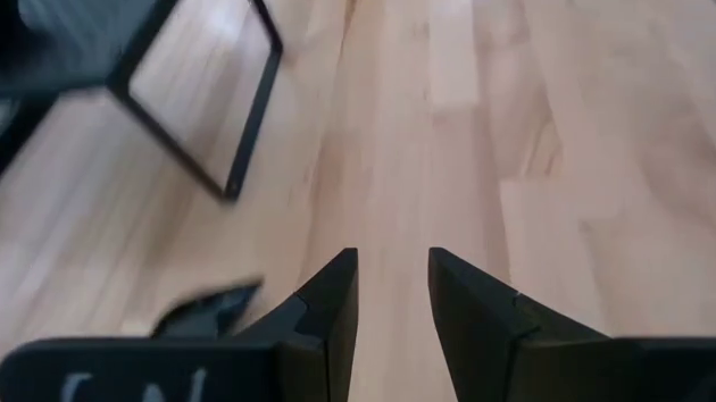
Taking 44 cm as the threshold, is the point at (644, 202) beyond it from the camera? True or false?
False
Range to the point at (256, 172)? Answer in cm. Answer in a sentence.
The camera is 32.5 cm from the point at (256, 172).
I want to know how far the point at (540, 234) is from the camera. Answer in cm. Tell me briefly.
Somewhere near 24.0 cm.
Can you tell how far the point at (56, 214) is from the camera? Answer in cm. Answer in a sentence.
It's about 35.7 cm away.
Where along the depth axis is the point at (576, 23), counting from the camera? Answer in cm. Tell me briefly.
Maybe 33.8 cm.
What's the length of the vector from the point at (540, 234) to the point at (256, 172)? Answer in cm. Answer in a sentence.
They're about 23.1 cm apart.
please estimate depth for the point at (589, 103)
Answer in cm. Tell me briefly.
Approximately 28.6 cm.
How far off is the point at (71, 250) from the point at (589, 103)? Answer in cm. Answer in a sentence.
They're about 45.6 cm apart.
